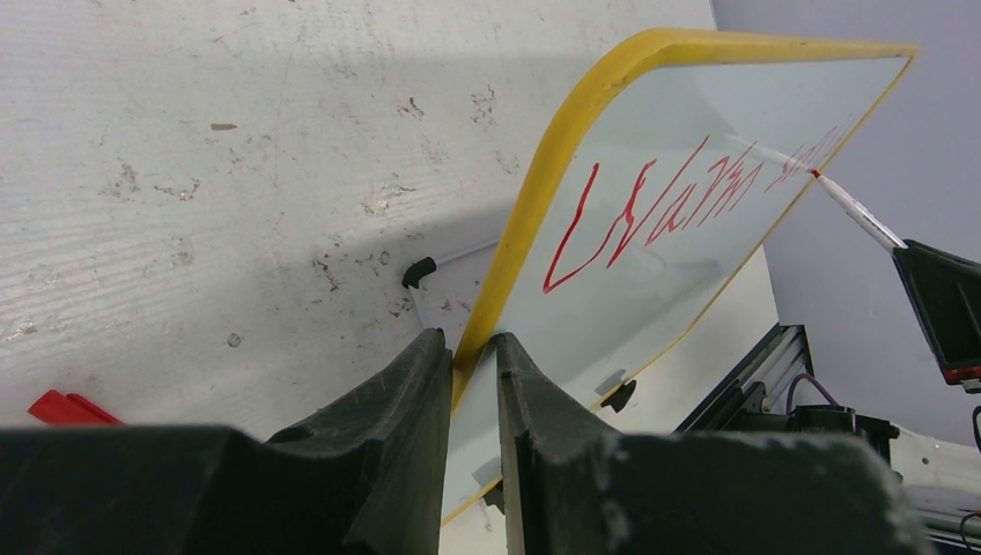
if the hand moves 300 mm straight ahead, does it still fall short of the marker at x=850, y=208 no
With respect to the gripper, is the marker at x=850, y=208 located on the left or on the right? right
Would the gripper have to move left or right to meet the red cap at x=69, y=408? left
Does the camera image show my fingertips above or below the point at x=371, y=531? above
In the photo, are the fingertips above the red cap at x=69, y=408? yes
